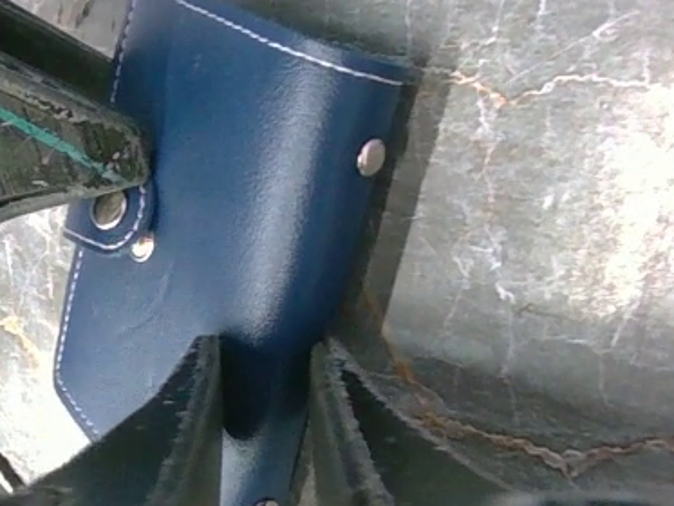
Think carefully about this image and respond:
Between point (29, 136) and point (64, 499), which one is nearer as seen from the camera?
point (64, 499)

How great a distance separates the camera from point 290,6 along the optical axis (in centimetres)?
15.4

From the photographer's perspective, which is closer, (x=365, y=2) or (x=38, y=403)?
(x=365, y=2)

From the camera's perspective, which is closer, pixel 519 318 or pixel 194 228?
pixel 519 318

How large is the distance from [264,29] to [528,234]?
0.184ft

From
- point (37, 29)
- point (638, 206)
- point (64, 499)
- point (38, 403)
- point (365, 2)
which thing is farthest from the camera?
point (38, 403)

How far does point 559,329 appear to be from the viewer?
0.121m

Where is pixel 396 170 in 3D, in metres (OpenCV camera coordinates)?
(0.010, -0.015, 0.140)

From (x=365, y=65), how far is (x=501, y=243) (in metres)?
0.036

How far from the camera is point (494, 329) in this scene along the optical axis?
0.422 ft

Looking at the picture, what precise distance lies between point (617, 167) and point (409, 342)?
0.047 meters

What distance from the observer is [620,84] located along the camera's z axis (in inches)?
4.44

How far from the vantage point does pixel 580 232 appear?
0.118 m

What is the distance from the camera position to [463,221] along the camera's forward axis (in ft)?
0.431

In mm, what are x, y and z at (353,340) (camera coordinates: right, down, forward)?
(3, 17, 149)

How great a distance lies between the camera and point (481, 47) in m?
0.127

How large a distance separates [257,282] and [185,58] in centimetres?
4.7

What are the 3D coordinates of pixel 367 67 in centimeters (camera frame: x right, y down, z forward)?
(0.5, -3.0, 12.8)

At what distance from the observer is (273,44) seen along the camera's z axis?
0.133 metres

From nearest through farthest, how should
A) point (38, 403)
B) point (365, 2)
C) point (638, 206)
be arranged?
point (638, 206) < point (365, 2) < point (38, 403)

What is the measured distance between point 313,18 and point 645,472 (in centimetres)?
9.7

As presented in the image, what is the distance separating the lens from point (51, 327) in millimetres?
230

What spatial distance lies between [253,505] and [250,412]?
0.065 ft
